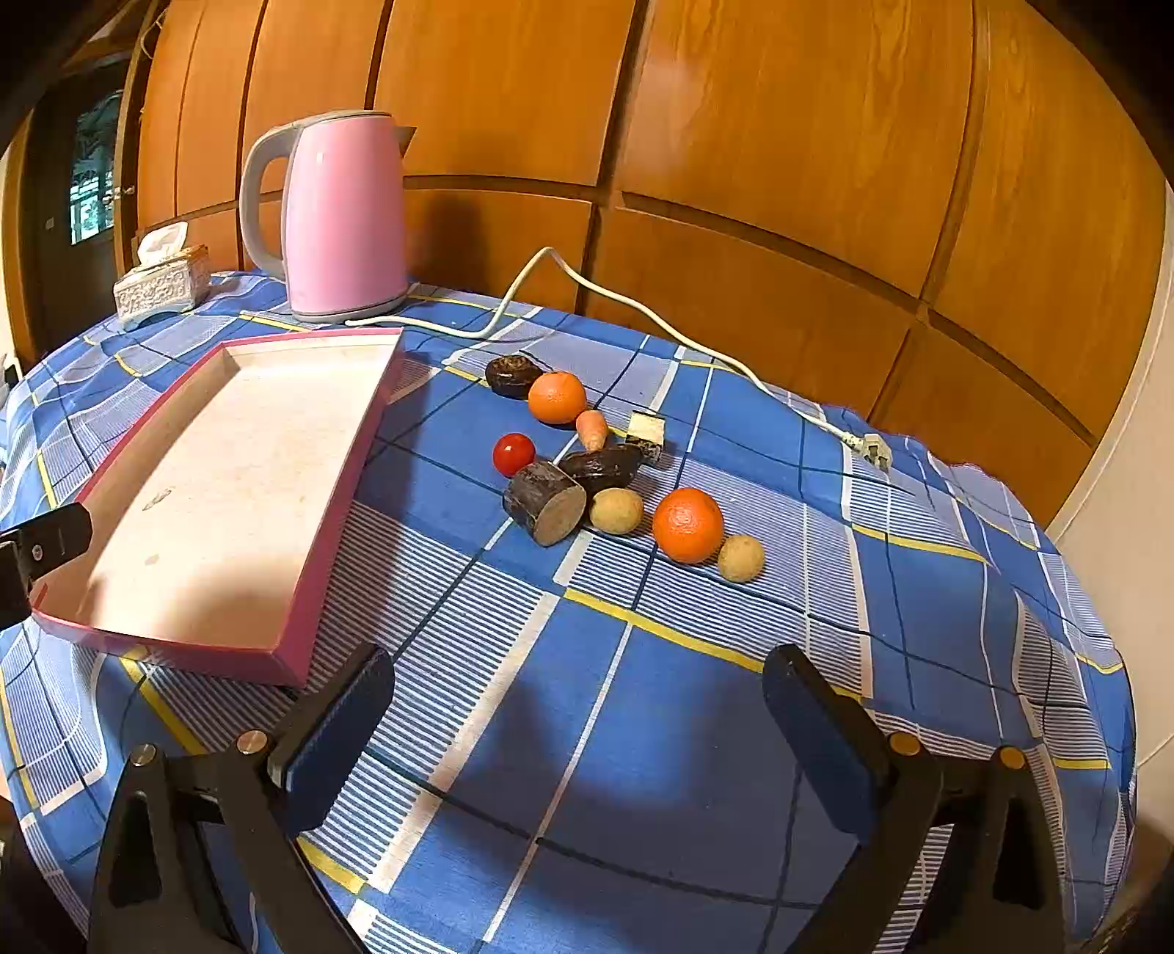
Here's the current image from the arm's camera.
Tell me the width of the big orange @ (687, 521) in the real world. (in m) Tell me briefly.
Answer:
The real-world width of the big orange @ (687, 521) is close to 0.038 m.
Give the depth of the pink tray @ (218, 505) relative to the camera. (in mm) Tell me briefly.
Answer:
Seen from the camera, the pink tray @ (218, 505) lies at a depth of 195 mm.
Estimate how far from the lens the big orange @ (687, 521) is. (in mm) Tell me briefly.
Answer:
The estimated depth of the big orange @ (687, 521) from the camera is 224 mm.
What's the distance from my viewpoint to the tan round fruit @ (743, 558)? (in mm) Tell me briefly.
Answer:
Along the camera's viewing axis, the tan round fruit @ (743, 558) is 226 mm out.
